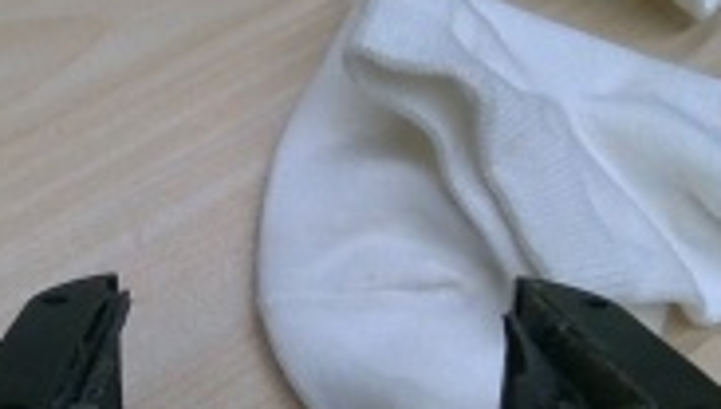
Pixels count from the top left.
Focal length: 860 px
The camera is separated from the sock at x=474, y=261 by 16.7cm.
The camera is separated from the surface at x=124, y=218 by 15.2cm.
The camera is separated from the surface at x=234, y=202 by 16.1cm.
The camera is separated from the surface at x=671, y=257 by 16.3cm.
The camera is separated from the surface at x=380, y=222 by 16.7cm.
